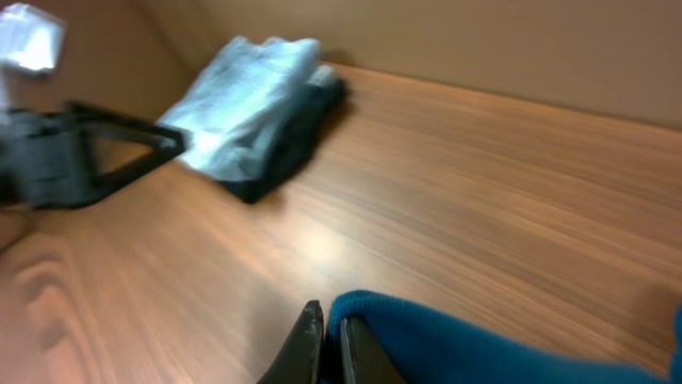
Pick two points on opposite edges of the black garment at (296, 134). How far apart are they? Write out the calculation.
Real span ≈ 24.6 cm
Opposite edges: (238, 197), (345, 83)
Apparent span = √((345 − 238)² + (197 − 83)²) = 156 px
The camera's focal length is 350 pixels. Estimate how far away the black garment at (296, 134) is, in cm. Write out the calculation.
Distance = focal length × real span ÷ apparent span = 350 × 24.6 ÷ 156 = 55.2 cm
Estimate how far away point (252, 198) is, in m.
0.503
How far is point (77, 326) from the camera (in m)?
0.493
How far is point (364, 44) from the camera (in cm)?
55.5
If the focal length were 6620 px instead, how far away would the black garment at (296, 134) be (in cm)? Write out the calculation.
Distance = focal length × real span ÷ apparent span = 6620 × 24.6 ÷ 156 = 1043.9 cm
